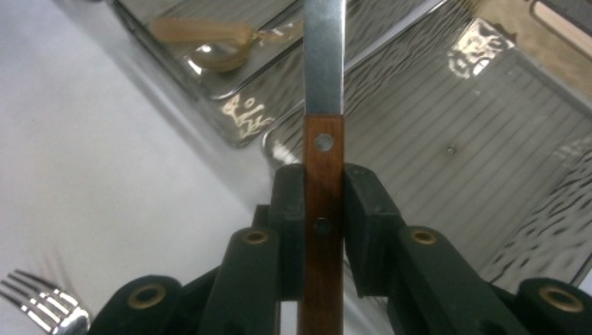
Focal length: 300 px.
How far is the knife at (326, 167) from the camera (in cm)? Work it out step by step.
Actual size ≈ 1.1 cm
Edges: (303, 167), (342, 167)
Apparent size = 342 − 303 = 39 px
Distance from the camera = focal length × actual size ÷ apparent size = 300 × 1.1 ÷ 39 = 8.5 cm
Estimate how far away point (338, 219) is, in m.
0.086
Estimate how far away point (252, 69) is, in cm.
25.4
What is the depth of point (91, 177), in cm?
22.4
